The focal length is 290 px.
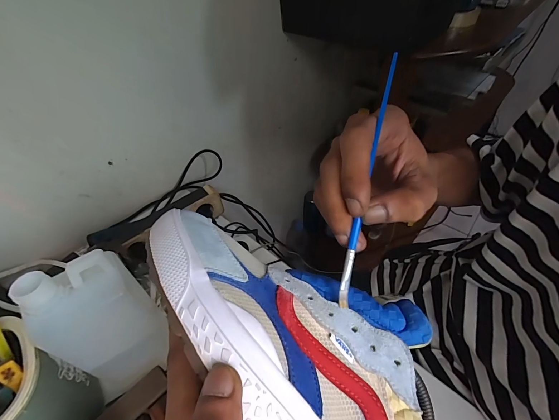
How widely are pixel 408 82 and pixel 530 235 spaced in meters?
0.738

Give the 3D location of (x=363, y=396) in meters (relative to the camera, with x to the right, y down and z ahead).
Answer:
(0.049, 0.108, 0.167)

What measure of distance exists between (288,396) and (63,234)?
0.548 meters

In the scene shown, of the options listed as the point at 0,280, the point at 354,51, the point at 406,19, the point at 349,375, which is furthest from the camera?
the point at 354,51

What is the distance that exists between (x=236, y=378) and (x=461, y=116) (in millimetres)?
1353

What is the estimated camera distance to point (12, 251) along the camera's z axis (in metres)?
0.466

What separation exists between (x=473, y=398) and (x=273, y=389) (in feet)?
1.140

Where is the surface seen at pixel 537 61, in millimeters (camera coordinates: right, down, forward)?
(1425, -820, 1580)

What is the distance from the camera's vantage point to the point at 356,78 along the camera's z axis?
864mm

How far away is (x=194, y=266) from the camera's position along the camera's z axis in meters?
0.168

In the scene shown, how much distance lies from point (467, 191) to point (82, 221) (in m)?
0.628

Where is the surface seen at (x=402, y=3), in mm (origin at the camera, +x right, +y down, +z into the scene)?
(265, -445, 619)

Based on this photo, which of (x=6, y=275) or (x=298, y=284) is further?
(x=6, y=275)

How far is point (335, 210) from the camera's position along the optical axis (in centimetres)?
18.7

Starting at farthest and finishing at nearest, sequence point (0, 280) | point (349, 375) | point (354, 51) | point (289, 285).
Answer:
point (354, 51) → point (0, 280) → point (289, 285) → point (349, 375)

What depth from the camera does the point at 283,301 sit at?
0.180 m

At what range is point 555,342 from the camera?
0.257 meters

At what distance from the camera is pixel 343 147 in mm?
175

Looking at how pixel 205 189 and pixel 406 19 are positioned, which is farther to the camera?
pixel 406 19

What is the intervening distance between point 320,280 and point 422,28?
77.5 centimetres

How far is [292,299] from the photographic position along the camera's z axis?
0.605ft

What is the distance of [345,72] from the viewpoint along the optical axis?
83.4 centimetres

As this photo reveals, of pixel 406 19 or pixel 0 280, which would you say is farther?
pixel 406 19
